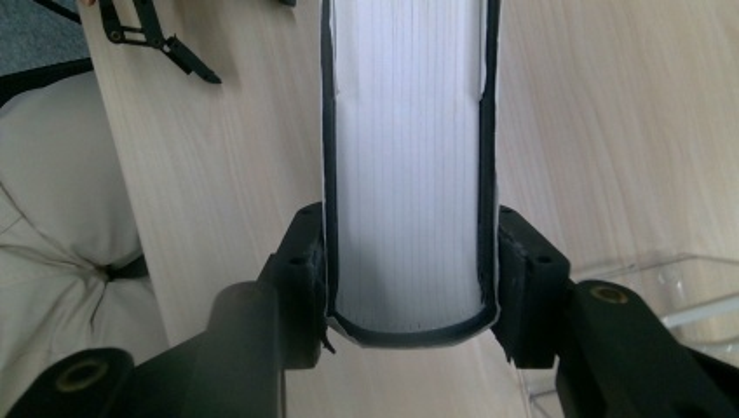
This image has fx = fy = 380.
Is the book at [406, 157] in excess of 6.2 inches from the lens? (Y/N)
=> N
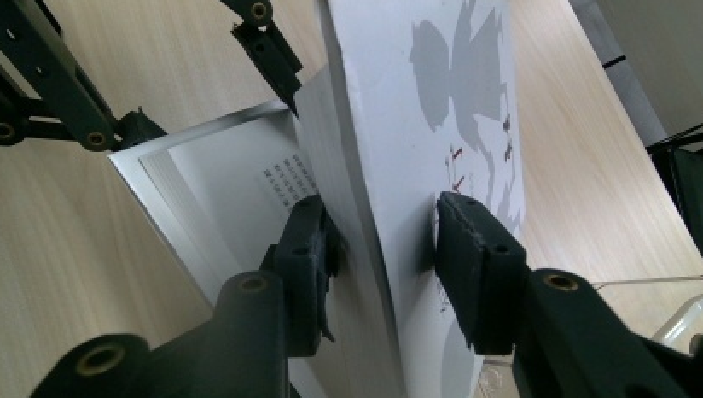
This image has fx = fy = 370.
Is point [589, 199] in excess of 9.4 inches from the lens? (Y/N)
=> Y
